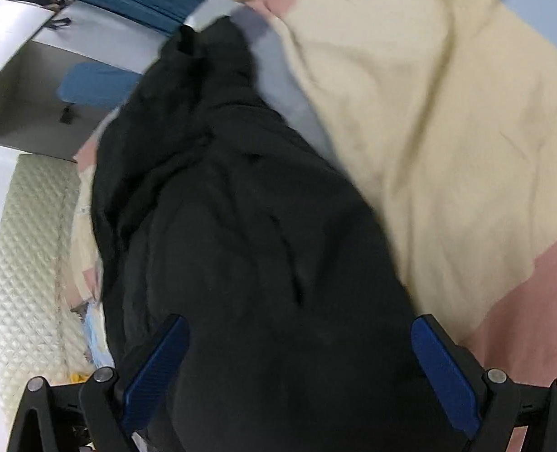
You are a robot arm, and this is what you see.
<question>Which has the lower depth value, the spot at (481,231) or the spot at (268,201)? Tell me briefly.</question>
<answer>The spot at (481,231) sits closer.</answer>
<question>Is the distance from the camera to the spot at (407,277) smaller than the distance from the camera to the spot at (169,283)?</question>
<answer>yes</answer>
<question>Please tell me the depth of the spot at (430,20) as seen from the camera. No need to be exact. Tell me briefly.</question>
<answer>The camera is 152 millimetres from the spot at (430,20).</answer>
